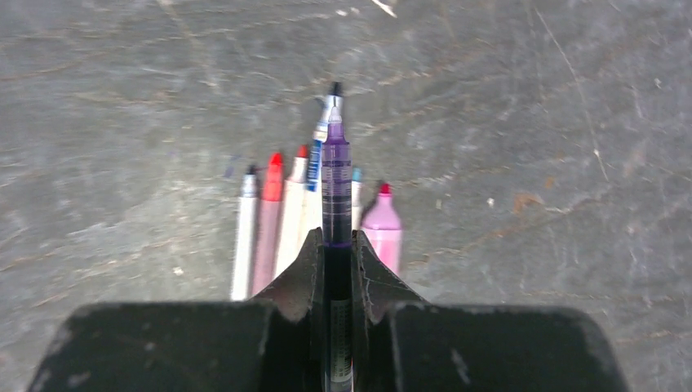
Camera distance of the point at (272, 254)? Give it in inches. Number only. 8.0
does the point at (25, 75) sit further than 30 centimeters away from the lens No.
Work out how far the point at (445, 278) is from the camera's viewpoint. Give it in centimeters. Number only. 22.1
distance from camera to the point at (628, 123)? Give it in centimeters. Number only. 21.3
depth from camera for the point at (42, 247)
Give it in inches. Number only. 7.6
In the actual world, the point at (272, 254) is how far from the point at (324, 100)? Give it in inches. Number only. 3.6
